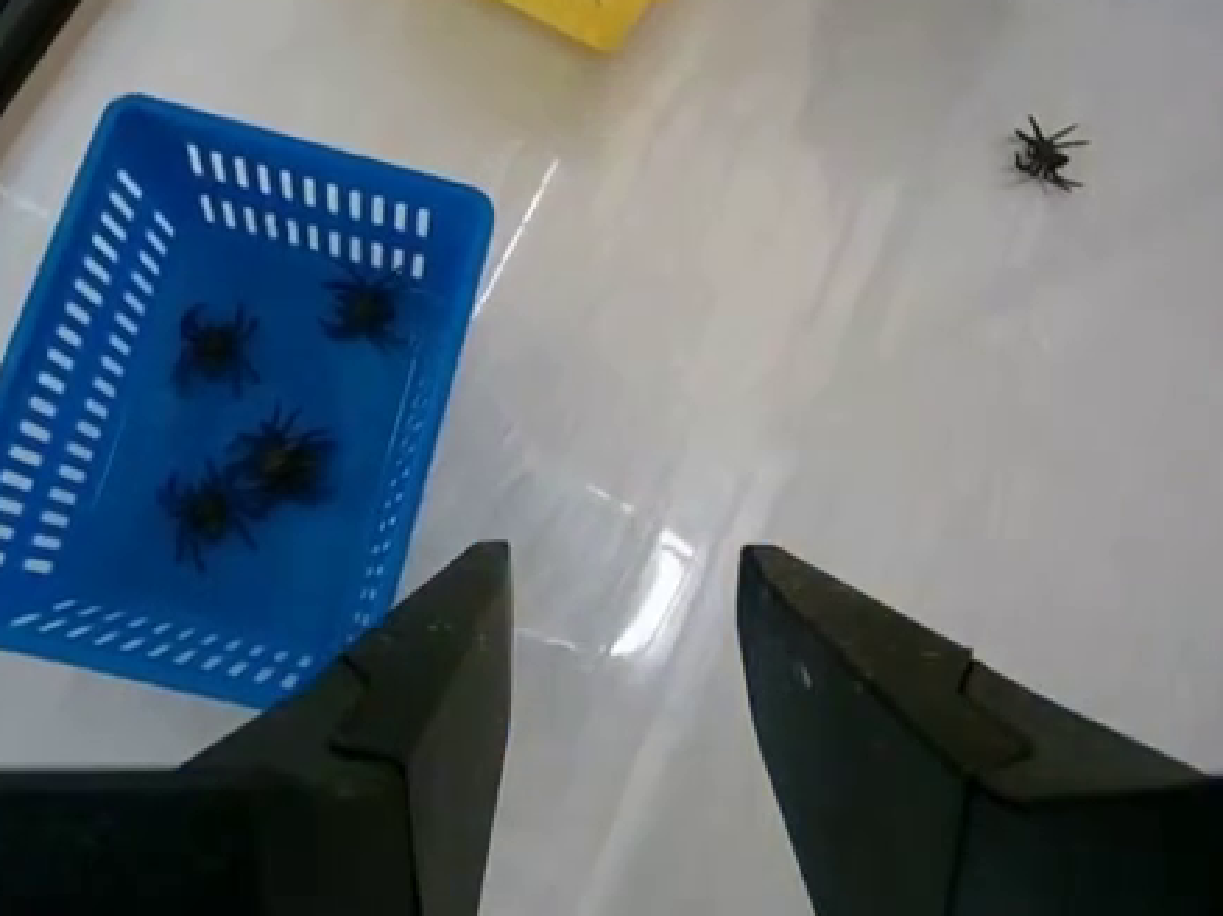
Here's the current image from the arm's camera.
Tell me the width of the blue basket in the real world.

approximately 113 mm

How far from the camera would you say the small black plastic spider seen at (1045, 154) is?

approximately 362 mm

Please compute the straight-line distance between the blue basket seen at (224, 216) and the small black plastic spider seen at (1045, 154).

approximately 317 mm

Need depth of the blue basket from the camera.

approximately 295 mm

